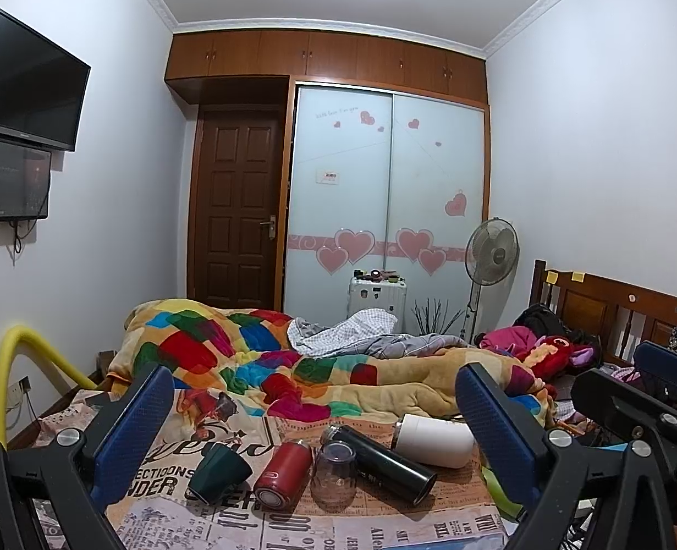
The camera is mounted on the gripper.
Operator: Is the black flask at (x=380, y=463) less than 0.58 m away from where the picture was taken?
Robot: yes
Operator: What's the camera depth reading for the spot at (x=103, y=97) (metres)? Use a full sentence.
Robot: The image puts the spot at (x=103, y=97) at a depth of 1.33 m.
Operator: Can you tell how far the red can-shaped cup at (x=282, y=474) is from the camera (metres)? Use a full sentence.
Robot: The red can-shaped cup at (x=282, y=474) has a depth from the camera of 0.42 m.
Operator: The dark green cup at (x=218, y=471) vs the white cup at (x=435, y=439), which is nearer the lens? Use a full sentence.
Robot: Out of the dark green cup at (x=218, y=471) and the white cup at (x=435, y=439), closest to the camera is the dark green cup.
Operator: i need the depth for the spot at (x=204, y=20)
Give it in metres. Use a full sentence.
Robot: The image puts the spot at (x=204, y=20) at a depth of 1.92 m.
